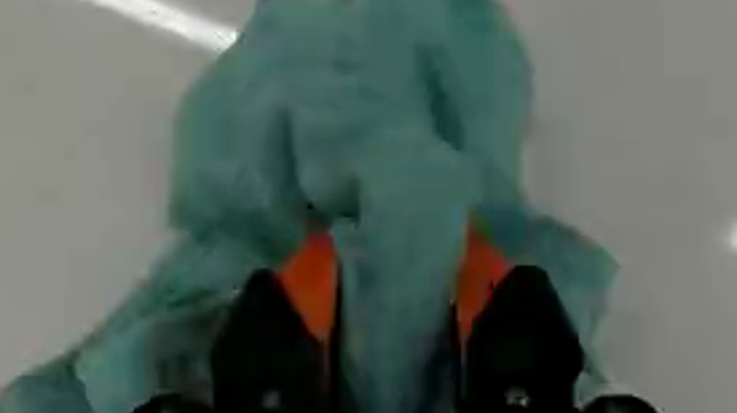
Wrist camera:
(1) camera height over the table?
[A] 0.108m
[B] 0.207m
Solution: [B] 0.207m
